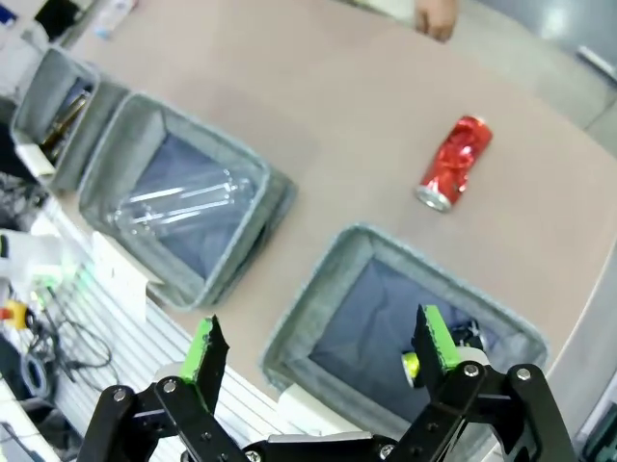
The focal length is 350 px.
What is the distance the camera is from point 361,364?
1.435 ft

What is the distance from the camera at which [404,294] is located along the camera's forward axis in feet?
1.43

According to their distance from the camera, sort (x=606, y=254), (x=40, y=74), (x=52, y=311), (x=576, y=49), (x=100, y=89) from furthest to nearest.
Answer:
(x=576, y=49) > (x=52, y=311) > (x=40, y=74) > (x=100, y=89) > (x=606, y=254)

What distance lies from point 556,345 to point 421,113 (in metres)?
0.38

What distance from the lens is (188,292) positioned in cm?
48.3

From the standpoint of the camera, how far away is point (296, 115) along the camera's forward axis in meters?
0.51

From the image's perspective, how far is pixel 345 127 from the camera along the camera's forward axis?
1.600 ft

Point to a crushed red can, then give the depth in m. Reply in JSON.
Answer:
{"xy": [453, 162], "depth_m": 0.406}

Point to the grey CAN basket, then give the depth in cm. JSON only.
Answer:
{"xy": [323, 294], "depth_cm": 44.4}

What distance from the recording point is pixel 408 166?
18.22 inches

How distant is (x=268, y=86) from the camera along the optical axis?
522 mm

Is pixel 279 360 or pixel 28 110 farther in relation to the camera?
pixel 28 110

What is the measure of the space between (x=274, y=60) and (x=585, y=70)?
162.0 cm

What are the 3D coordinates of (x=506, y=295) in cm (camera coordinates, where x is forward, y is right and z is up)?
(41.4, 26.4, -7.7)

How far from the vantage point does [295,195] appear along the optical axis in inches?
19.30

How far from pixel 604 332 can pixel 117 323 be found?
1682mm

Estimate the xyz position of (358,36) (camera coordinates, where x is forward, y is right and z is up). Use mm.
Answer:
(502, 81, 326)

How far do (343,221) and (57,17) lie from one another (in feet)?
8.12

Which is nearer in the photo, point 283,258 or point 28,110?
point 283,258
